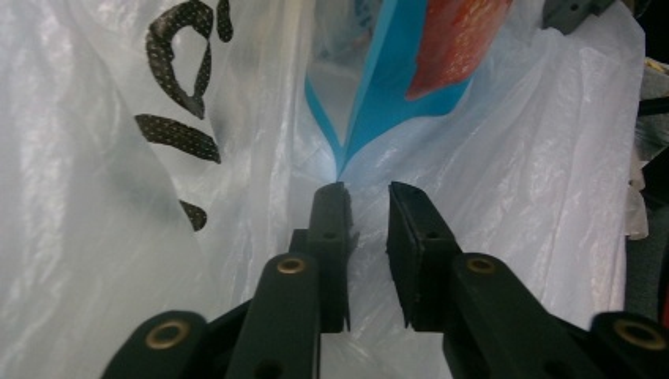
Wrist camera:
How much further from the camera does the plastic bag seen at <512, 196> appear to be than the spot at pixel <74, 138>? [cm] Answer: 4.3 cm.
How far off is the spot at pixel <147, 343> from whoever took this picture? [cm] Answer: 5.5 cm.
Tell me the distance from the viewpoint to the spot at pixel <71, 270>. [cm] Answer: 9.7 cm.
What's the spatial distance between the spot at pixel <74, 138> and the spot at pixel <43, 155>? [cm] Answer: 1.0 cm.
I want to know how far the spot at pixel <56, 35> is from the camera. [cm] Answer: 11.7 cm.
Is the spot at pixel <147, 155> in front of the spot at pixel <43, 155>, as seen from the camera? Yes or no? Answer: No.
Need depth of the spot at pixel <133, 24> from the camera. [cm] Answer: 12.7 cm.
